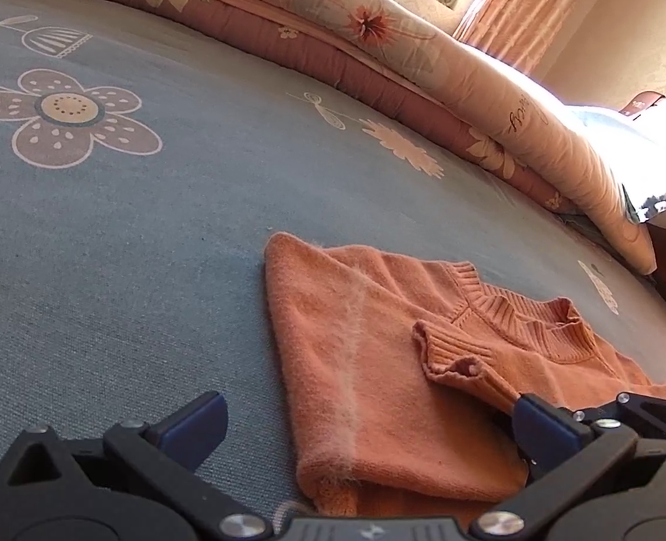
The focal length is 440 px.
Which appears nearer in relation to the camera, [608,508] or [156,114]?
[608,508]

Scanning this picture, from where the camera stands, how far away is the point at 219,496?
0.220 ft

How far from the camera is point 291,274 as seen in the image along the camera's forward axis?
0.237m

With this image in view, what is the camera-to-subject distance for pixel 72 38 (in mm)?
394

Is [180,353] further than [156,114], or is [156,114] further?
[156,114]

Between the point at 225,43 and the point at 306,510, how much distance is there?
76.2 centimetres

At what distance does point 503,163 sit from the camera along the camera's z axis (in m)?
0.851

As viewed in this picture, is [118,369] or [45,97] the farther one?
[45,97]

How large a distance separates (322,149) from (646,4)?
7.452 ft

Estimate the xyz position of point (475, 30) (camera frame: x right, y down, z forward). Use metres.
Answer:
(0.690, -1.233, 1.907)

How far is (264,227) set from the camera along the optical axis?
29.4cm

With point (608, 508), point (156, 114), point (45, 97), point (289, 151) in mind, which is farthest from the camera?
point (289, 151)

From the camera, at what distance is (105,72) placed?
371mm

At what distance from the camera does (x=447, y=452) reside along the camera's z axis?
195mm

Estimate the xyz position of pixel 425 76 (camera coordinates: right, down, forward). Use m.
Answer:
(0.160, -0.353, 0.729)

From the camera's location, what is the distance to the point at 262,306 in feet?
0.762

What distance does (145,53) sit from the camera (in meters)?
0.457

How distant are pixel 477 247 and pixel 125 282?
1.229 feet

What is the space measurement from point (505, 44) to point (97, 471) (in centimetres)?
244.7

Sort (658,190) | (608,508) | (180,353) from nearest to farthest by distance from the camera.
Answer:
1. (608,508)
2. (180,353)
3. (658,190)

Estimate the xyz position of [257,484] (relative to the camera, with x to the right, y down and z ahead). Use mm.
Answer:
(-30, 81, 153)

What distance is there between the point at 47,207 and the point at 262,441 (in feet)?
0.568

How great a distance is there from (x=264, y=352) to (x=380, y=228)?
20.1 centimetres
